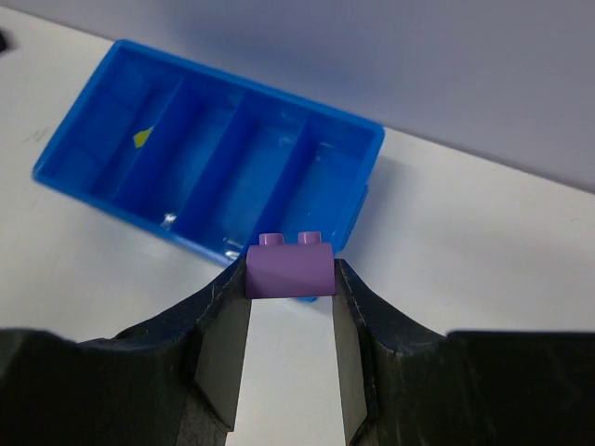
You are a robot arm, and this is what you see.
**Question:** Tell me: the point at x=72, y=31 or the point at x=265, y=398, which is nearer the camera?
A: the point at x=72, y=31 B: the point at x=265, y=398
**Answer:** B

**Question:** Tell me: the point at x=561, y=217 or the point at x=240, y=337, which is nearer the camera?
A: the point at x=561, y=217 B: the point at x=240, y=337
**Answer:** B

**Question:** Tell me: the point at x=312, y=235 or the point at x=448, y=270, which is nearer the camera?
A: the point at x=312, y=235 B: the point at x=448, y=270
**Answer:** A

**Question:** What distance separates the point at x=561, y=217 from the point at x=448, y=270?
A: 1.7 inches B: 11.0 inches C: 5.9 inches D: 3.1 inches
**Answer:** C

